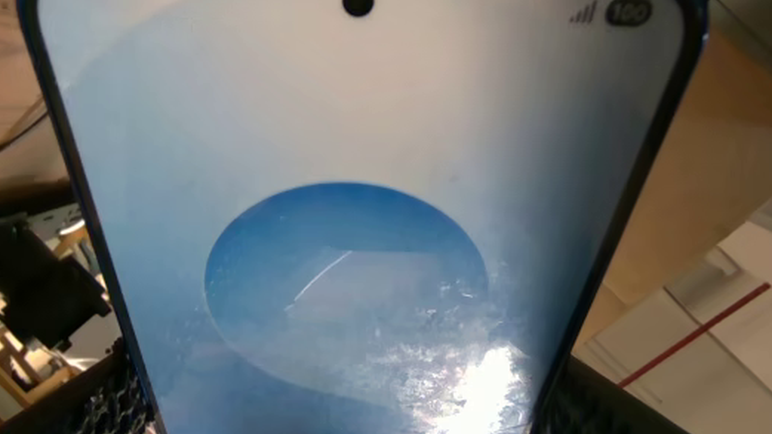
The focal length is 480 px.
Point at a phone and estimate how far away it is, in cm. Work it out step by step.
Location: (360, 120)
Endpoints: (82, 205), (631, 205)
Size in pixels = 631 - 82 = 549 px
True size ≈ 8.4 cm
Distance from the camera = focal length * true size / size in pixels = 480 * 8.4 / 549 = 7.3 cm
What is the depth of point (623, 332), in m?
3.10
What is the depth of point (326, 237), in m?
0.08
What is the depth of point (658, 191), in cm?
81.8
